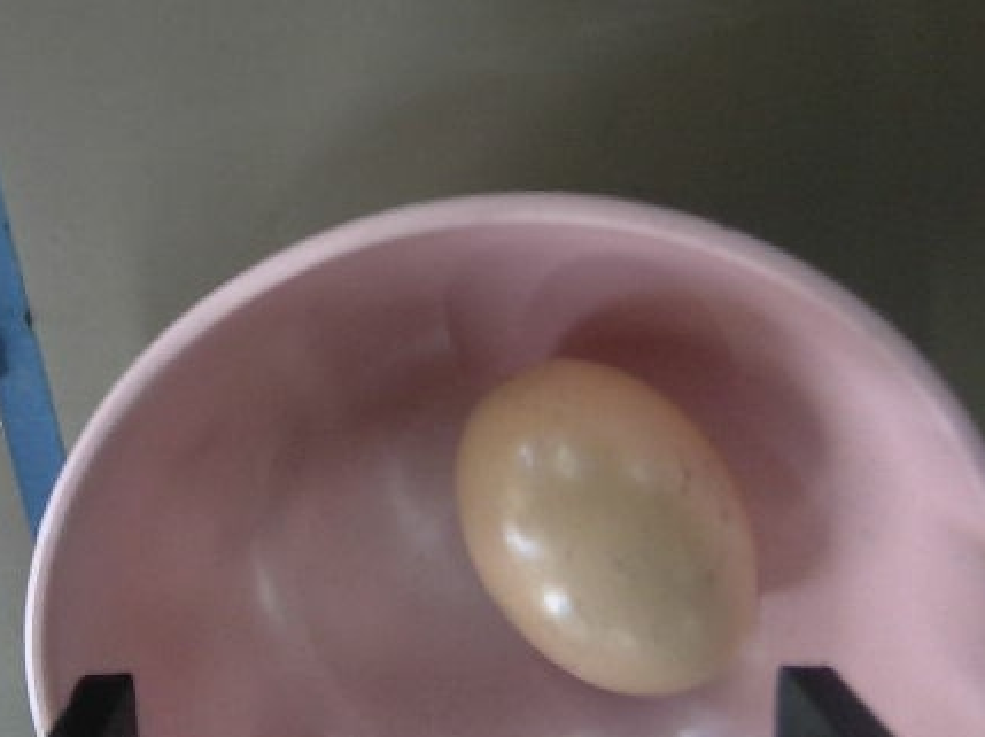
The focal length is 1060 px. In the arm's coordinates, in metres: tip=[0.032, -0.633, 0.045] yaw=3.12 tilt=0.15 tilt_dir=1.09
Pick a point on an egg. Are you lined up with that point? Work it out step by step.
Egg: pixel (607, 536)
Going straight down, the gripper lands at: (447, 581)
Offset right in the picture ≈ 0.023 m
Offset up in the picture ≈ 0.025 m
Picture right, in the arm's axes = (cos(yaw), sin(yaw)) = (cos(3.12), sin(3.12)) = (-1.000, 0.022)
Picture up, in the arm's axes = (-sin(yaw), cos(yaw)) = (-0.022, -1.000)
Move = offset right · picture right + offset up · picture up = 0.023 · (-1.000, 0.022) + 0.025 · (-0.022, -1.000) = (-0.024, -0.024) m
Goal = tip + move = (0.032, -0.633) + (-0.024, -0.024) = (0.008, -0.657) m
Length of the move = √((-0.024)² + (-0.024)²) = 0.034 m
Lined up (within 0.02 m)? 0.034 ≥ 0.02, so no
